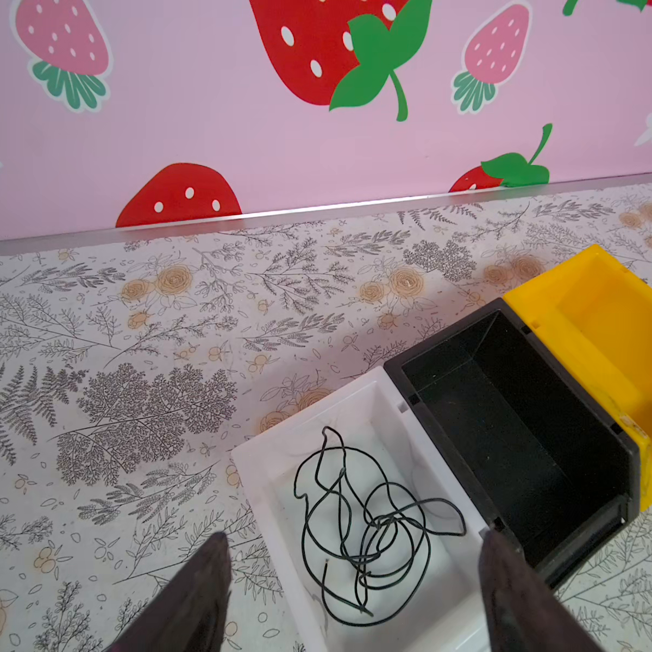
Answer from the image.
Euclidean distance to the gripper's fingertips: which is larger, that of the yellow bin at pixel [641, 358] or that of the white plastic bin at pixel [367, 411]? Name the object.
The yellow bin

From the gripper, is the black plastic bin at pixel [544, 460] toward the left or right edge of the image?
Right

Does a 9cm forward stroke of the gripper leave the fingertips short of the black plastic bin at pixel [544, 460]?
Yep

